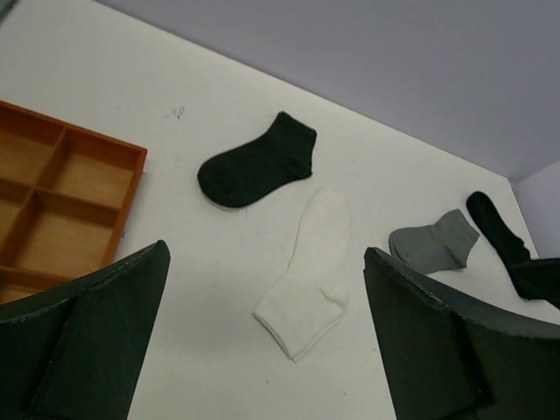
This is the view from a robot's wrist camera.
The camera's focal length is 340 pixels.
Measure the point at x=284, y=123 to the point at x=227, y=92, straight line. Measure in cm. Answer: 11.2 cm
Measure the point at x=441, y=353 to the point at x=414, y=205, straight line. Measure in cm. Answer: 63.5 cm
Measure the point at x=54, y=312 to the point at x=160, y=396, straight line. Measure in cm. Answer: 32.4 cm
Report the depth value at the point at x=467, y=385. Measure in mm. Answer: 70 mm
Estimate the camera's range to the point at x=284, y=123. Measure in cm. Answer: 59.6 cm
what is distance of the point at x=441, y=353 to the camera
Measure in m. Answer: 0.081 m
